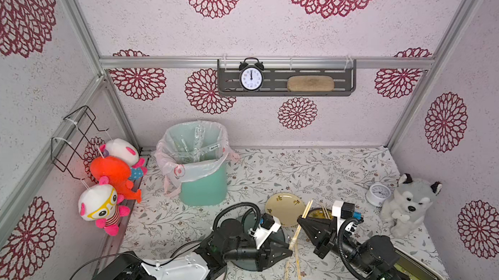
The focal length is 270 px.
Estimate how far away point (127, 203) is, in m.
1.081
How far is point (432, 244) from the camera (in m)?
0.934
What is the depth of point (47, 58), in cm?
73.0
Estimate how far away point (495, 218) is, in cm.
75.0
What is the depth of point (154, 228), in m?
0.980
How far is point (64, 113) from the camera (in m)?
0.802
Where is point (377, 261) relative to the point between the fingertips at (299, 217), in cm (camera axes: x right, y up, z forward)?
15.0, -7.7, -11.6
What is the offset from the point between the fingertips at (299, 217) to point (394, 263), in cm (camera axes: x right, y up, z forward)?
17.5, -7.3, -13.5
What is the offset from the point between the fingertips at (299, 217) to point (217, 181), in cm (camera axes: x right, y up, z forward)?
-23.3, 8.8, 15.0
